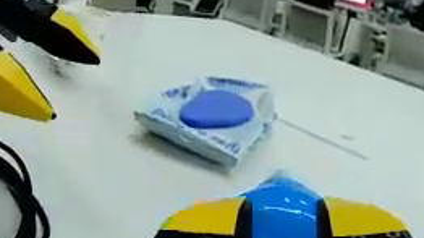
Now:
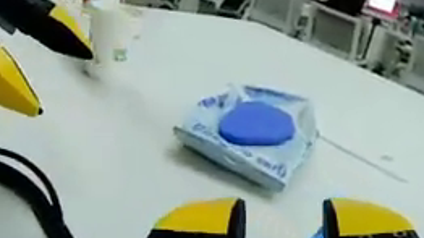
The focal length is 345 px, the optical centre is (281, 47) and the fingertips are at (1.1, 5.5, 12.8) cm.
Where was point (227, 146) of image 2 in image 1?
[184, 127]
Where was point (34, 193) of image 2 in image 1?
[10, 172]
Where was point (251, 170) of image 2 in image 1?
[207, 149]
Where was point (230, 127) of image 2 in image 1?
[190, 112]
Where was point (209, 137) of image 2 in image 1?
[167, 120]
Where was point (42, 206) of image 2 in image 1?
[16, 183]
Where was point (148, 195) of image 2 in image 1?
[112, 174]
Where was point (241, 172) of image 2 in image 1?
[199, 151]
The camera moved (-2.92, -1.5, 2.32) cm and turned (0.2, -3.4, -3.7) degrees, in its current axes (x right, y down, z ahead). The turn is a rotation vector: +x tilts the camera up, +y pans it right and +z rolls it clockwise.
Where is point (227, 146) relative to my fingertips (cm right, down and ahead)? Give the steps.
Same point in image 1: (184, 127)
Lens distortion: too large to triangulate
Depth by eye ≈ 28.0 cm
Right of the camera ≈ -4.6 cm
Down from the camera ≈ 8.4 cm
From the fingertips = (right, down, depth) − fingertips = (-4.6, 8.4, 28.0) − (1.1, 5.5, 12.8) = (-5.7, 2.9, 15.2) cm
Between the fingers? no
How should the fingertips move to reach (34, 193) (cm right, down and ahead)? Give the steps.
Same point in image 1: (10, 172)
Lens distortion: too large to triangulate
Depth by eye ≈ 15.3 cm
Right of the camera ≈ -14.9 cm
Down from the camera ≈ 8.8 cm
From the fingertips = (right, down, depth) − fingertips = (-14.9, 8.8, 15.3) − (1.1, 5.5, 12.8) = (-16.0, 3.3, 2.5) cm
Between the fingers? no
